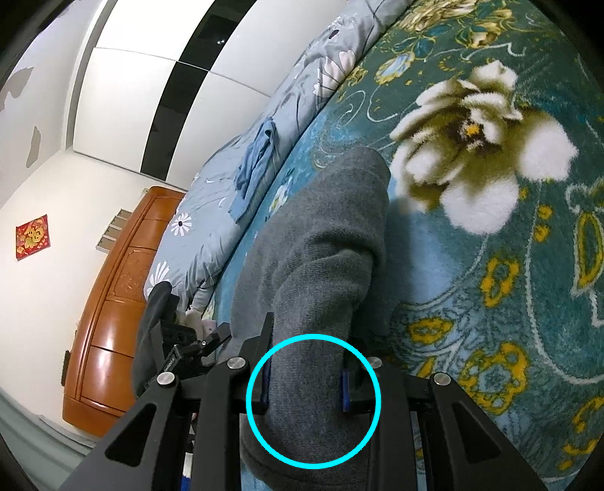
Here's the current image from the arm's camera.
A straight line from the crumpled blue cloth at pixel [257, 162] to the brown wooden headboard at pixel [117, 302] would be 99.1 centimetres long.
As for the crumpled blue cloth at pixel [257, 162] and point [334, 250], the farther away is the crumpled blue cloth at pixel [257, 162].
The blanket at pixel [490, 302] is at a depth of 8.5 centimetres.
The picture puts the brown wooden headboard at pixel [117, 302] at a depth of 87.9 centimetres.
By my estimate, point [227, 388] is 6.4 centimetres from the camera.
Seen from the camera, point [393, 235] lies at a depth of 15.8 centimetres.
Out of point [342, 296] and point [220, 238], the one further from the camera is point [220, 238].
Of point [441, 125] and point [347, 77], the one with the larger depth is point [347, 77].
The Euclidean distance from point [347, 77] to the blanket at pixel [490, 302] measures 44.9 centimetres.
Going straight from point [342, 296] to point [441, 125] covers 15.7 centimetres.
